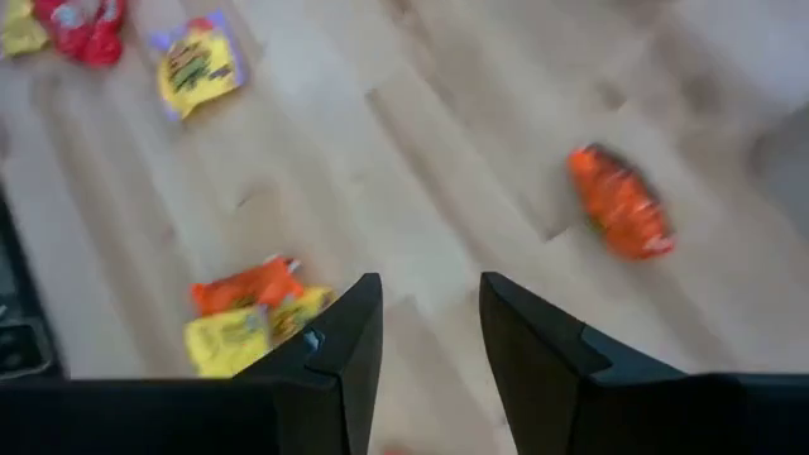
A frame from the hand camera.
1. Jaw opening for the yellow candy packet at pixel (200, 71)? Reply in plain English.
Width-wise, the yellow candy packet at pixel (200, 71) comes in at 6.7 cm.
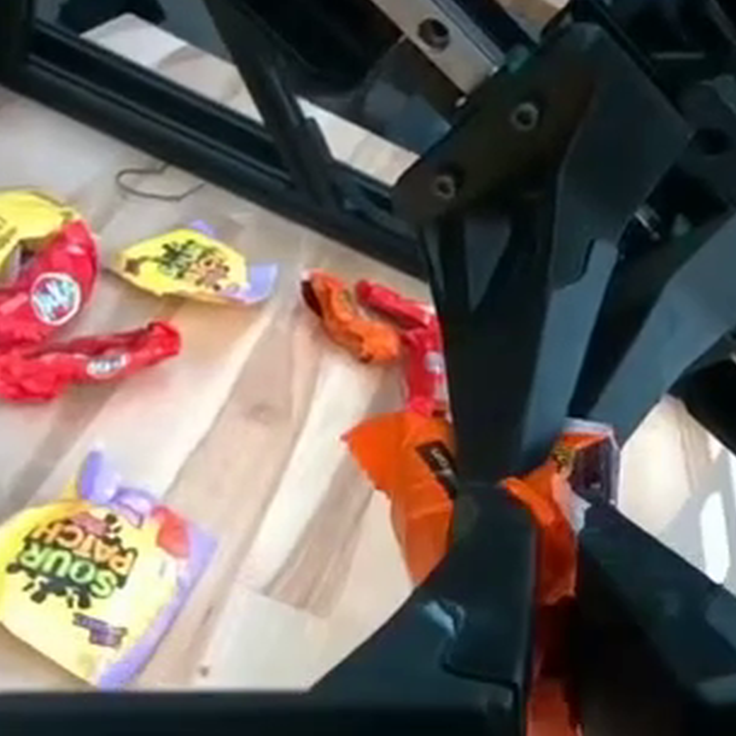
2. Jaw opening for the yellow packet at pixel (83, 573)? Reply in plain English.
Width-wise, the yellow packet at pixel (83, 573) comes in at 6.9 cm.
